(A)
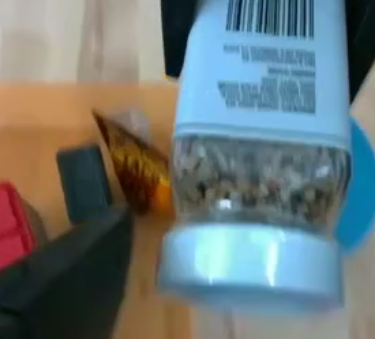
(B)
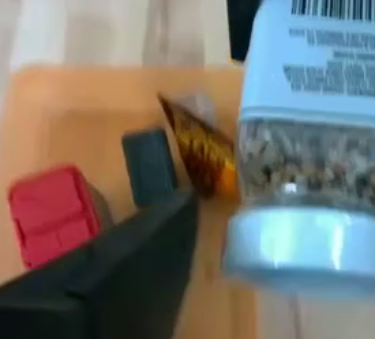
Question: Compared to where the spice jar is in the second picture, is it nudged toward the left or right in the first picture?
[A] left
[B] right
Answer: [A]

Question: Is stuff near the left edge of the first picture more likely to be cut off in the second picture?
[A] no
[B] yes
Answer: [A]

